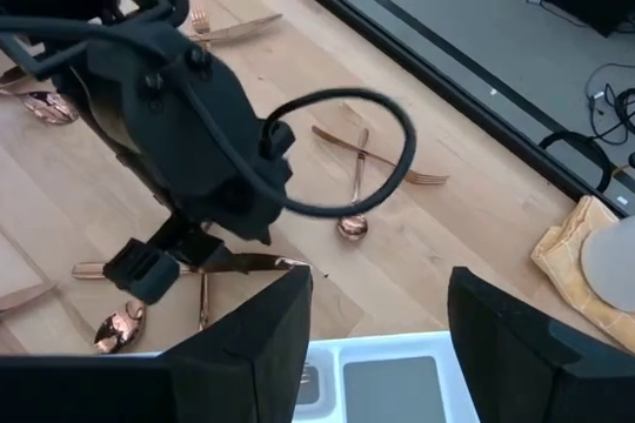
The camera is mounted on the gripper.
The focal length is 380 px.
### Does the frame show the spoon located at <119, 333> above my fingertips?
No

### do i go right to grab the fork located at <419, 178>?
Yes

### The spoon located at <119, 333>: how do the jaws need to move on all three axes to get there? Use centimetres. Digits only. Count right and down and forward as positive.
-21.6, 16.9, 19.0

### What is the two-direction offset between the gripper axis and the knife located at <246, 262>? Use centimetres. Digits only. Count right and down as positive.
-11.1, 13.0

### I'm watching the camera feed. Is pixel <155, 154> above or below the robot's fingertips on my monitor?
Above

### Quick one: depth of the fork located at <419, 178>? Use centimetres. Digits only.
46.6

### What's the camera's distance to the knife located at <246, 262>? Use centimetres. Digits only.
39.4

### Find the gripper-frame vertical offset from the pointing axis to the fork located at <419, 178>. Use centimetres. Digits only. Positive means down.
6.7

